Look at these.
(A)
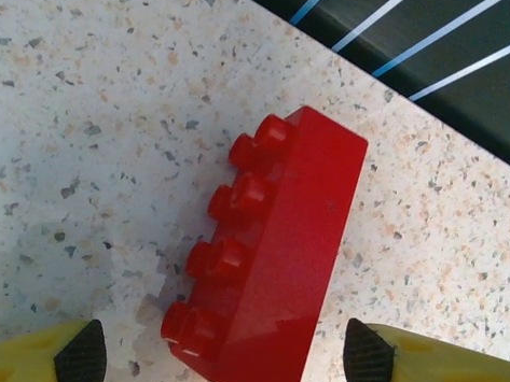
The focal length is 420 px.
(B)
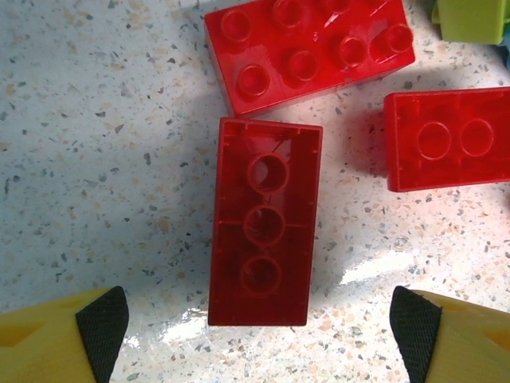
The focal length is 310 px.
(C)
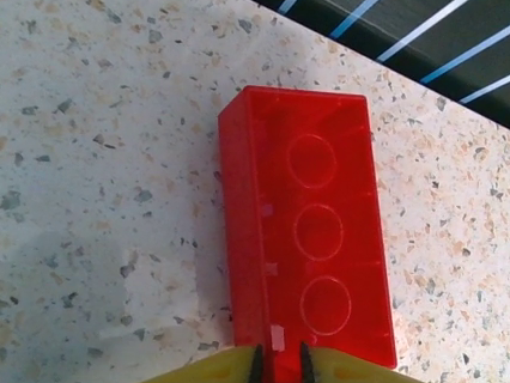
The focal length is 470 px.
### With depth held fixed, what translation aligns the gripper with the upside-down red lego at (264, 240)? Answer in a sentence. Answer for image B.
To center the upside-down red lego at (264, 240) on the tool axis, the gripper moves 0.2 centimetres to the right and 1.5 centimetres up.

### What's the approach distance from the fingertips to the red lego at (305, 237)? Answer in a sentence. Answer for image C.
Along where the gripper points, the separation between its tips and the red lego at (305, 237) is 3.1 centimetres.

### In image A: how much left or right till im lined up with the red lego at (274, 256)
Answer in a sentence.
The lateral shift required before the jaws line up with the red lego at (274, 256) is 1.1 centimetres to the right.

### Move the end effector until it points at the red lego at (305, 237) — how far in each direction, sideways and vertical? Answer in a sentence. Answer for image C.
You point straight at the red lego at (305, 237) after moving 0.6 centimetres to the right and 1.2 centimetres up.

